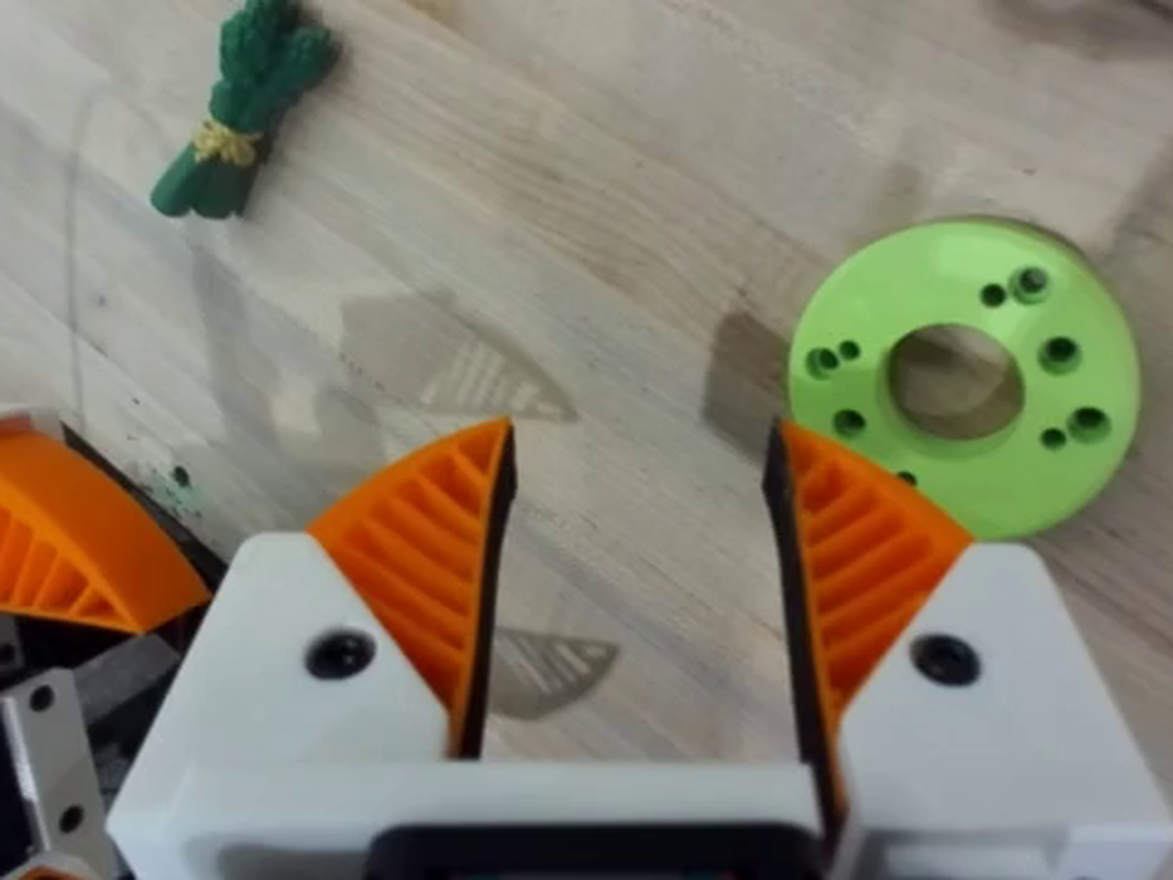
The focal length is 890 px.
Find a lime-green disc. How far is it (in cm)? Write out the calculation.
Pixel: (993, 277)
Edge pixels: (836, 270), (1122, 454)
Size in the image = √((1122 - 836)² + (454 - 270)²) = 340 px
Real size ≈ 8.9 cm
Distance from the camera = focal length · real size / size in the image = 890 · 8.9 / 340 = 23.3 cm
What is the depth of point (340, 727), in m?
0.10
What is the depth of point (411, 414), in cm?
34.9
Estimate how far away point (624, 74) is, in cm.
27.5
